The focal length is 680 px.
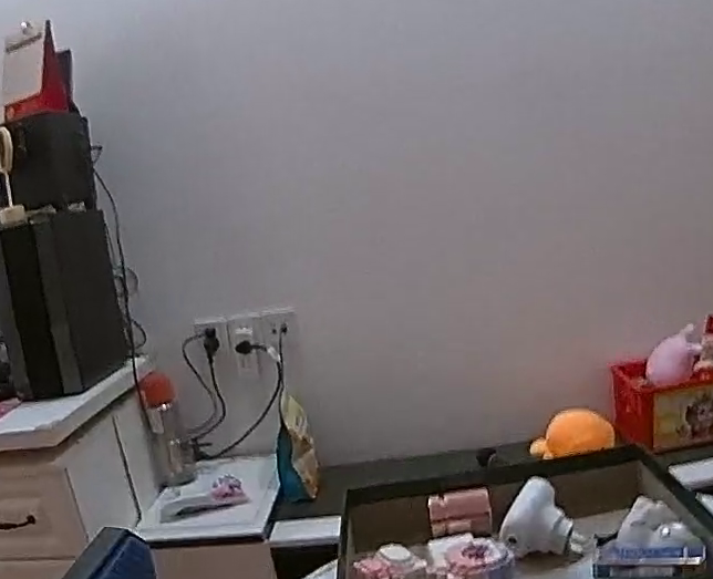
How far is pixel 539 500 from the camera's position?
1.699 ft

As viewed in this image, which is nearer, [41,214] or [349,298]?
[41,214]

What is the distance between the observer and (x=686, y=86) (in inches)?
57.94

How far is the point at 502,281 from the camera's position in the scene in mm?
1548

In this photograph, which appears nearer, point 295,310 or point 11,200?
point 11,200

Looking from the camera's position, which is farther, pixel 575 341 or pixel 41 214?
pixel 575 341

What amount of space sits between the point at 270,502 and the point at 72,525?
0.422m

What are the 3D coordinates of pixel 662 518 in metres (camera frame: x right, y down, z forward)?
(0.228, 0.172, 0.457)

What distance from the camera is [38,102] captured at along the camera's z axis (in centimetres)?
129.5

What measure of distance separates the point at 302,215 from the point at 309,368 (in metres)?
0.355

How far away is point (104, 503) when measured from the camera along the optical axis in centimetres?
122.1

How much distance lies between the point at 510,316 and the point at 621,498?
0.998m

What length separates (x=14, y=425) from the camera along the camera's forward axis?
1118 millimetres

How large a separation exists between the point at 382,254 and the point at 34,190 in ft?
2.565

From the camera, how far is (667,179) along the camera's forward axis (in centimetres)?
150.1

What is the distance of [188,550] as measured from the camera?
1256 mm

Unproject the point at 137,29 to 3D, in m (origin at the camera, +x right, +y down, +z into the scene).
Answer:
(-0.543, -0.635, 1.528)
